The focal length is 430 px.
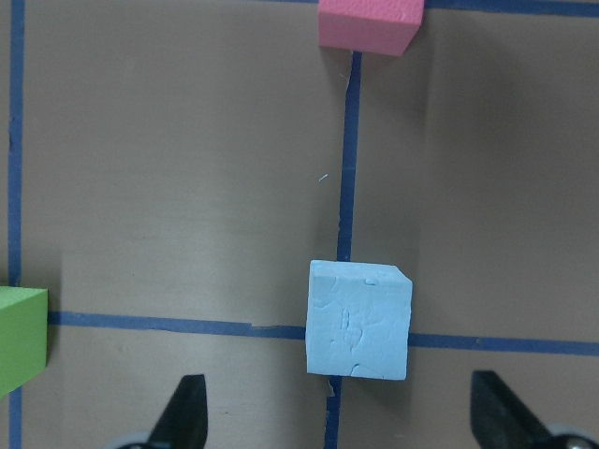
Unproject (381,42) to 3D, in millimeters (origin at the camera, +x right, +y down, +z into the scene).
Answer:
(50, -116, 275)

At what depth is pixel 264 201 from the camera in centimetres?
30.9

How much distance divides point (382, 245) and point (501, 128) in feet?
0.377

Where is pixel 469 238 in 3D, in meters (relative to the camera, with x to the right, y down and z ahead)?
(0.118, 0.009, 0.307)

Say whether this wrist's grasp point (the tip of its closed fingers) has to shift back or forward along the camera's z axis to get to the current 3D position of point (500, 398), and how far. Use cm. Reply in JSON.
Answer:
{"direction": "back", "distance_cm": 3.6}

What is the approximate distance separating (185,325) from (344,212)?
0.466 feet

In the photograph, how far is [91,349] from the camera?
32.1cm

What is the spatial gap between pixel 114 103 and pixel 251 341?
19.7 cm

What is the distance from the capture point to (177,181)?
31.0 centimetres

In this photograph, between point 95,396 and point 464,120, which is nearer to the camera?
point 464,120

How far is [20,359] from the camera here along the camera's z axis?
0.292 m

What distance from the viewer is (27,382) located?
0.324 meters

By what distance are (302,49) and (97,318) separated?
24.4 cm

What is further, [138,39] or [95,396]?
[95,396]

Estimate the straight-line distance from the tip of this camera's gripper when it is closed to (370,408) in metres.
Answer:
0.180

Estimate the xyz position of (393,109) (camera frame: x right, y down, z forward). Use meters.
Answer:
(0.064, -0.081, 0.302)

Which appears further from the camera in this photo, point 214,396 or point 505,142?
point 214,396

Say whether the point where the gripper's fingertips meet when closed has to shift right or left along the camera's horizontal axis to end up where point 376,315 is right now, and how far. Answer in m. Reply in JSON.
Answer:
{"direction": "right", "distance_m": 0.031}

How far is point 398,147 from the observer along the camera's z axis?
0.996 ft

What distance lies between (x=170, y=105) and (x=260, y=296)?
0.494 feet

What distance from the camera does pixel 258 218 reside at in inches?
12.22

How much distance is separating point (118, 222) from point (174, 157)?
62mm

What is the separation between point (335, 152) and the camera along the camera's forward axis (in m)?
0.305

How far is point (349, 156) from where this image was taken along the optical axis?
305 mm

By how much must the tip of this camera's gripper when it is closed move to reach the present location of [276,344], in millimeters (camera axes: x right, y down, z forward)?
(-31, 29, 157)
